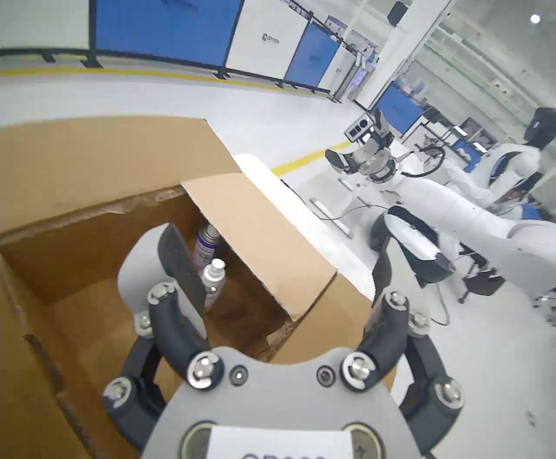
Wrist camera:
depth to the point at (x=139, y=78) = 1.74 m.
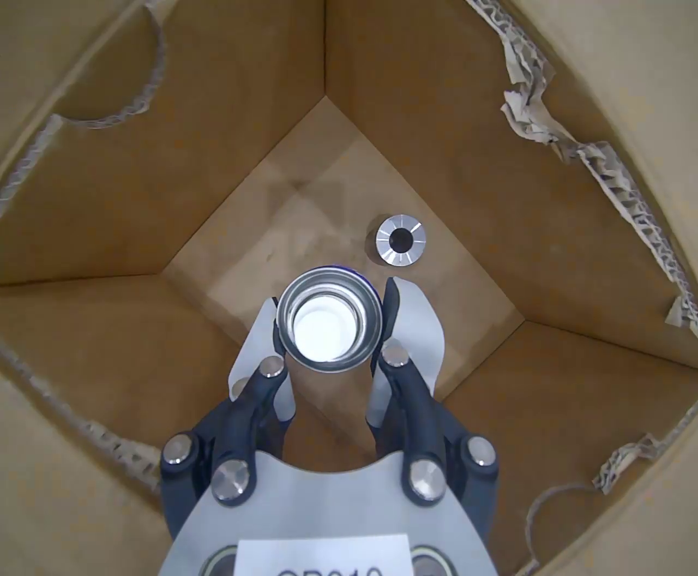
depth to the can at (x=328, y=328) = 0.10 m.
